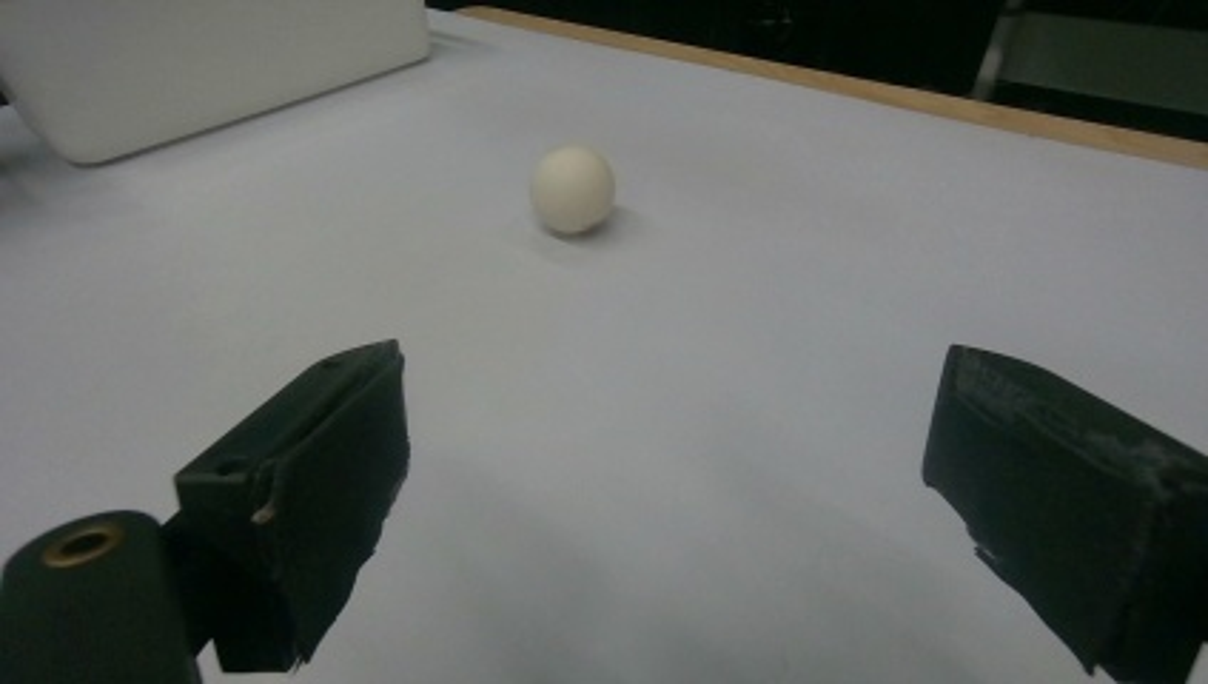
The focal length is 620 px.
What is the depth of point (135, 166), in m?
0.371
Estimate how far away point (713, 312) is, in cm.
25.2
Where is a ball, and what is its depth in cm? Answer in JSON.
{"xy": [571, 189], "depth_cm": 27.1}
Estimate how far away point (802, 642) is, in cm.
15.4
